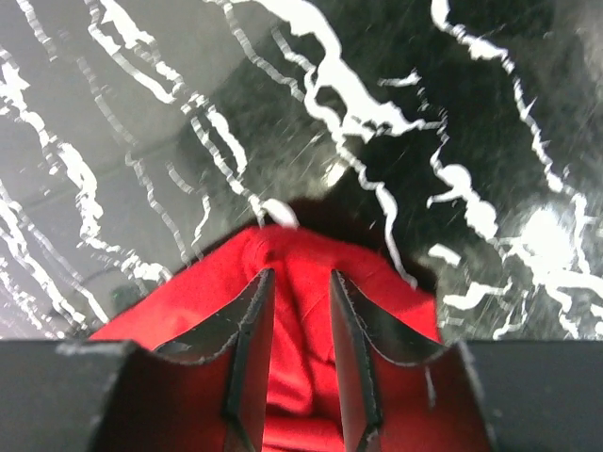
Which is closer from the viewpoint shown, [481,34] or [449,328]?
[481,34]

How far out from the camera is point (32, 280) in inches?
11.68

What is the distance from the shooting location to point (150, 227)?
0.199m

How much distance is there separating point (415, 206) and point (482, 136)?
3.2 centimetres

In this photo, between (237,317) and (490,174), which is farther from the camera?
(490,174)

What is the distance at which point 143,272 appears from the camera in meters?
0.224

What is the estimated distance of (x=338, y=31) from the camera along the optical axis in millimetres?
113

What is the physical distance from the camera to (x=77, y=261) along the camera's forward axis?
0.250 metres

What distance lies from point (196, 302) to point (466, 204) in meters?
0.129

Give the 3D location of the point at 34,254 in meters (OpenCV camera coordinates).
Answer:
(-0.202, 0.018, 0.272)

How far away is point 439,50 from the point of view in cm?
10.5

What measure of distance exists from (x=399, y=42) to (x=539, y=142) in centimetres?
5.0

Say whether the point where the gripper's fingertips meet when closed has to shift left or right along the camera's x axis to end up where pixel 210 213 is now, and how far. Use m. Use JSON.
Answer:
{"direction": "left", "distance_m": 0.043}

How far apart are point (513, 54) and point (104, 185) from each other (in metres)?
0.193

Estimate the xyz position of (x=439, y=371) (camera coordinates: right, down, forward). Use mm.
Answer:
(15, 15, 40)

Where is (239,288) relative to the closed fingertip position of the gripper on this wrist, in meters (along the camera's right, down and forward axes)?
(-0.028, 0.007, 0.020)

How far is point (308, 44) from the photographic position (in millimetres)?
118

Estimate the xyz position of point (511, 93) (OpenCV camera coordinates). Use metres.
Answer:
(0.058, -0.038, 0.103)

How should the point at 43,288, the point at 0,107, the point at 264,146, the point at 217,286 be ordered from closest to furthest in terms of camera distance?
the point at 264,146 → the point at 217,286 → the point at 0,107 → the point at 43,288

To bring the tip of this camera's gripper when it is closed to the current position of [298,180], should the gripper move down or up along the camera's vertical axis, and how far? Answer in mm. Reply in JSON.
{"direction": "up", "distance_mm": 39}

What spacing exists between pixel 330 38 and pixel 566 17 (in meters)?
0.062

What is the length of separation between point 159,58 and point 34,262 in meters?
0.221

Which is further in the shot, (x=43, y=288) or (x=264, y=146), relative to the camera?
(x=43, y=288)

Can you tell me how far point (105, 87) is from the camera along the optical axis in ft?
0.531

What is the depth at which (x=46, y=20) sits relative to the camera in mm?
157

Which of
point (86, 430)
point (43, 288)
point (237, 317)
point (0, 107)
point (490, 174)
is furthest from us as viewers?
point (43, 288)

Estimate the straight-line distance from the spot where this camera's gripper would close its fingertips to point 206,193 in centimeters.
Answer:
6.0
